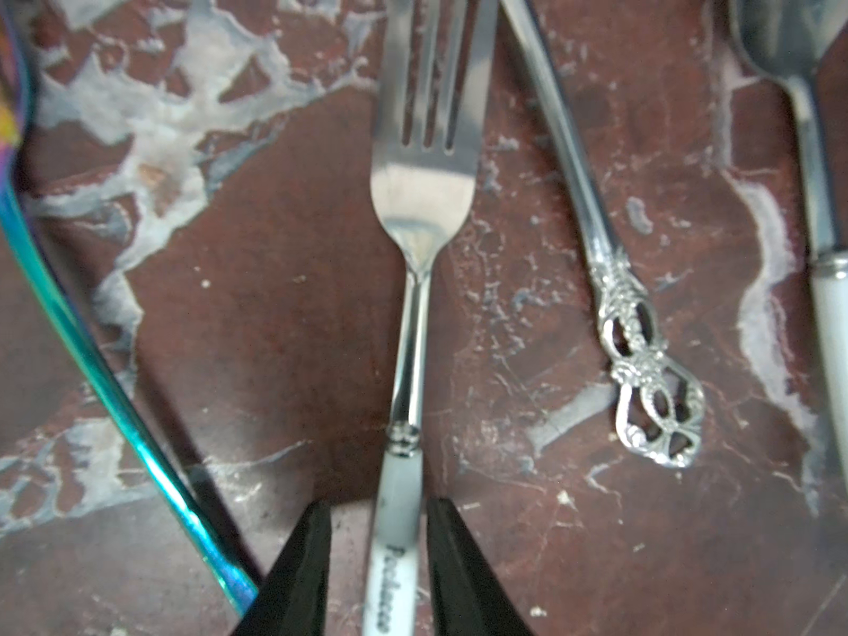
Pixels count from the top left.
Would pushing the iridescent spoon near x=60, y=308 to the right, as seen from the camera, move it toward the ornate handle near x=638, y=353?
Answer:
yes
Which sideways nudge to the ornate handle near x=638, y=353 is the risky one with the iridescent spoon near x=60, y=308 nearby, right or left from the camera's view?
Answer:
left
